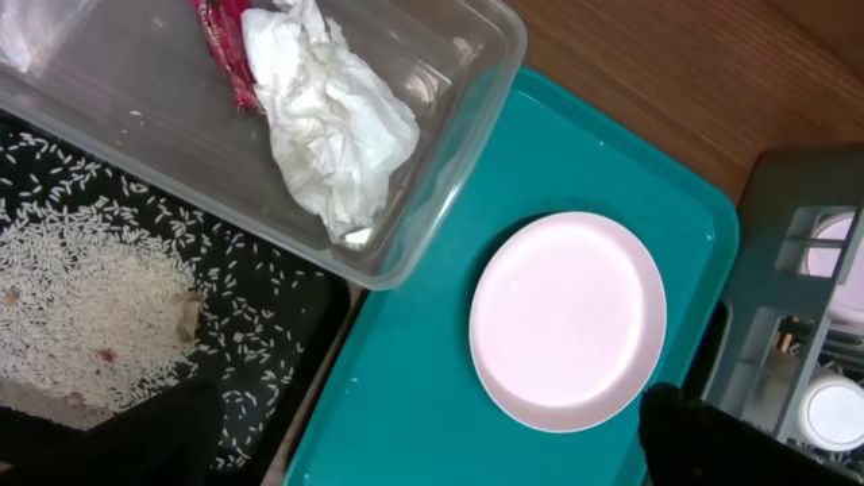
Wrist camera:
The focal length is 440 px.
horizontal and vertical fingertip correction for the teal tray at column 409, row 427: 2 cm left, 22 cm down.
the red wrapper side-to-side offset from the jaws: 13 cm left.
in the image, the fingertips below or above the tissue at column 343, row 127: Below.
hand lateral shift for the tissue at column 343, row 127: 6 cm left.
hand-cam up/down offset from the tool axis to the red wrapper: 7 cm up.
